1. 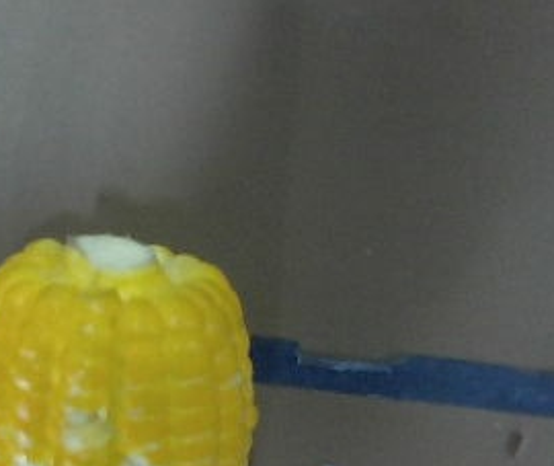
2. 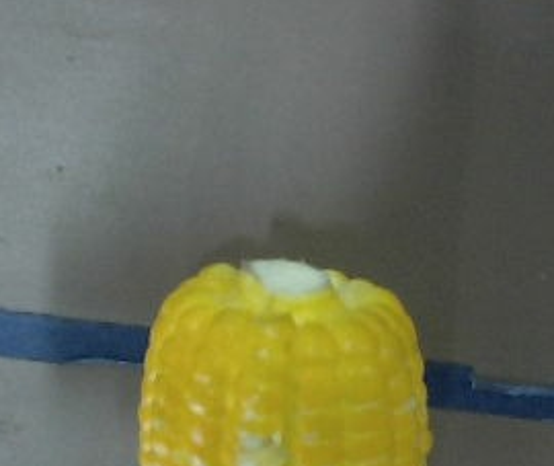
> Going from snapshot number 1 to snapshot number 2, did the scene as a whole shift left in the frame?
no
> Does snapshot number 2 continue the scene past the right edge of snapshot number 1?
no
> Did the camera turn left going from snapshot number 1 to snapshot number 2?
yes
